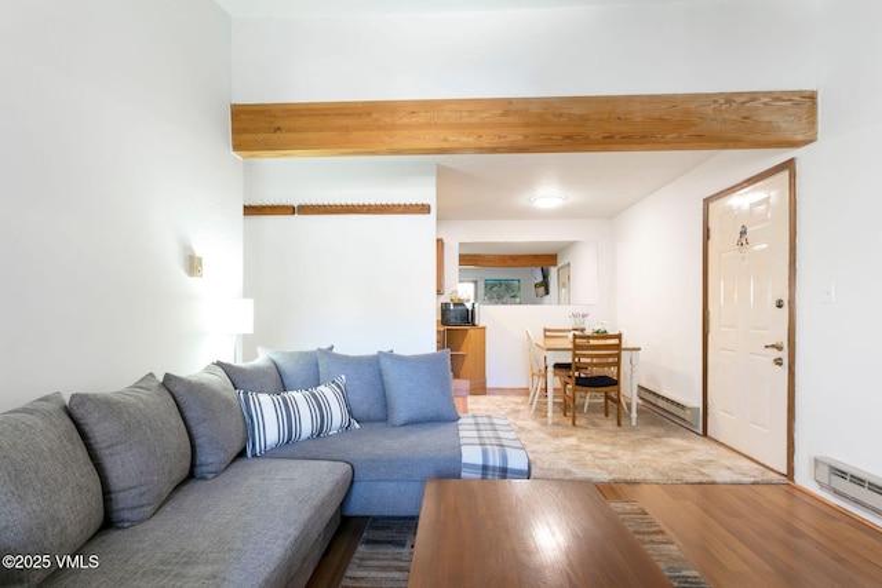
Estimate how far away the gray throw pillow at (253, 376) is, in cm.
229.8
